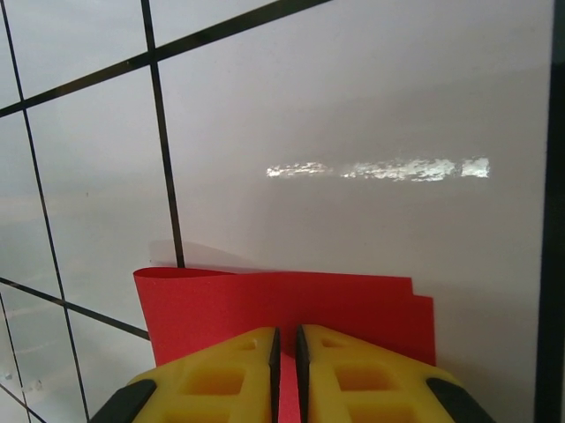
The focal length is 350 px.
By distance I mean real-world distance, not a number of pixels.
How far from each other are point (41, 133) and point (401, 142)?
6.33 inches

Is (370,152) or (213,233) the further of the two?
(213,233)

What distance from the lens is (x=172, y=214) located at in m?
0.115

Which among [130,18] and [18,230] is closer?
[130,18]

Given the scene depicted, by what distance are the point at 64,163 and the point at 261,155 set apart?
10.8 cm

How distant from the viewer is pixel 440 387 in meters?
0.060

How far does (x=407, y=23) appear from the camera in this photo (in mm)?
65

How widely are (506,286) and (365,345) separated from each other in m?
0.030

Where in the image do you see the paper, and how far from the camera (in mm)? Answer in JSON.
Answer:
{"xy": [204, 304], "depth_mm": 109}

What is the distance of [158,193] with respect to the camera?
117 millimetres

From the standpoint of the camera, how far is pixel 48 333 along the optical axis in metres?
0.201

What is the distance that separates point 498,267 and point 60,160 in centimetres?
16.6

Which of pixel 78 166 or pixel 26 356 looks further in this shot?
pixel 26 356

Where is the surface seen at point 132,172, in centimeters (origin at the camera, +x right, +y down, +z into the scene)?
(-5.3, -1.5, 12.3)

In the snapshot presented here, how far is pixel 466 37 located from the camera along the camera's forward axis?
60 millimetres

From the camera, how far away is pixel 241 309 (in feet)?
0.332

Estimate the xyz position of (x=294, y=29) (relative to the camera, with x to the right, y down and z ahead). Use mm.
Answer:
(3, -42, 78)

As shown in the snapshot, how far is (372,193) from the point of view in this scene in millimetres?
75
